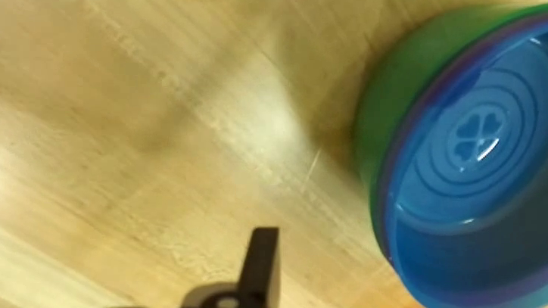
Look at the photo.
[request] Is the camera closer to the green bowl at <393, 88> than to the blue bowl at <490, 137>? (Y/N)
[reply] Y
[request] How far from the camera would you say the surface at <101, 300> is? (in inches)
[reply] It's 9.4 in away.
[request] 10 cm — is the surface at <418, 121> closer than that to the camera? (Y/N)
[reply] N
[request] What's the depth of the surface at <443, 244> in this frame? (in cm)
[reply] Roughly 23.4 cm.
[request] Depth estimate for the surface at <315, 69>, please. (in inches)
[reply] The depth is 8.4 in.
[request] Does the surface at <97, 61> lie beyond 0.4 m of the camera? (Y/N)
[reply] N
